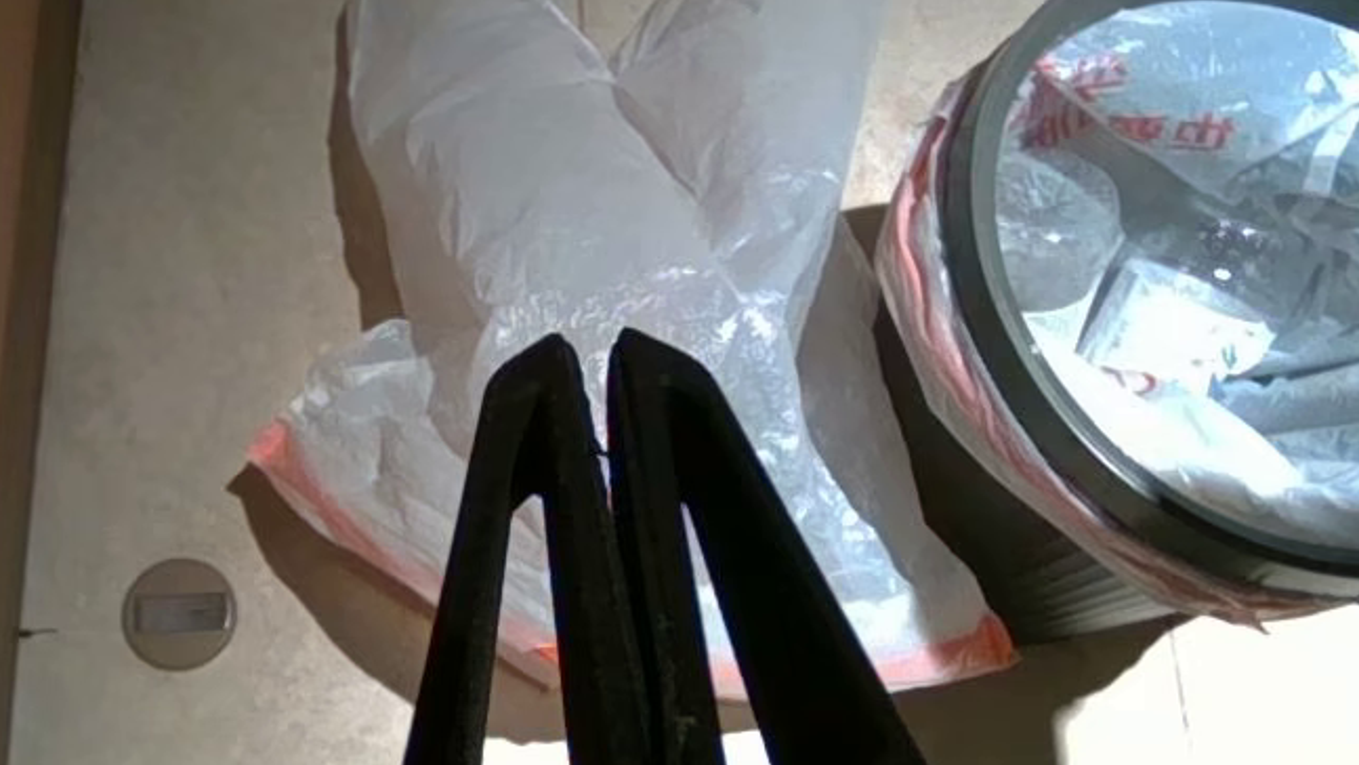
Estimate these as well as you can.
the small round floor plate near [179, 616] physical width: 6.1 cm.
